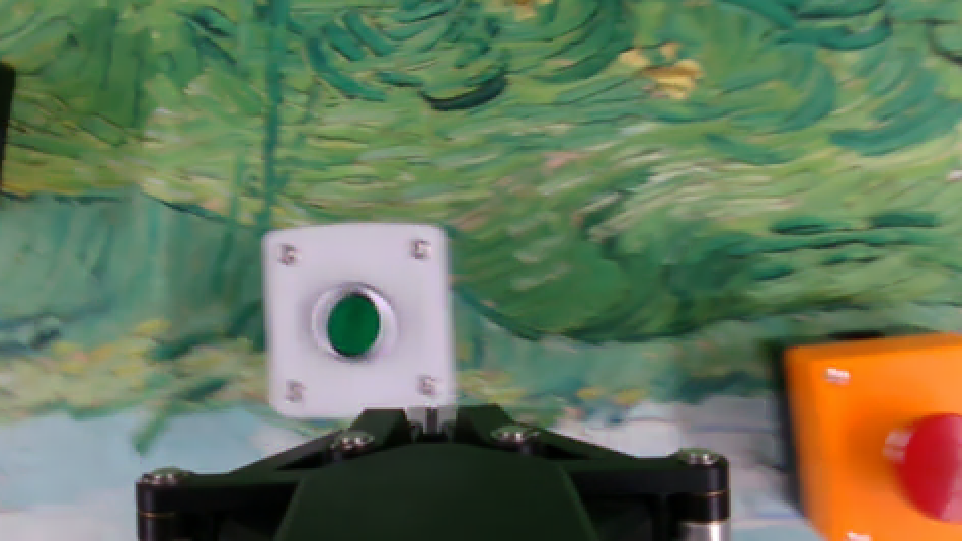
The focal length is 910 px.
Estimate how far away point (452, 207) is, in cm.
43.3
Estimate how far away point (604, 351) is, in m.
0.43
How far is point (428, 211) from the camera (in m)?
0.43
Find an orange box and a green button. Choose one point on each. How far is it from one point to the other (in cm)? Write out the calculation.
Orange box: at (865, 385), depth ≈ 36.3 cm
Green button: at (353, 319), depth ≈ 34.8 cm
Gap in the image plane ≈ 20.3 cm
Depth gap = 36.3 - 34.8 = 1.5 cm
Distance = √(gap in the image plane² + depth gap²) = √(20.3² + 1.5²) = 20.4 cm
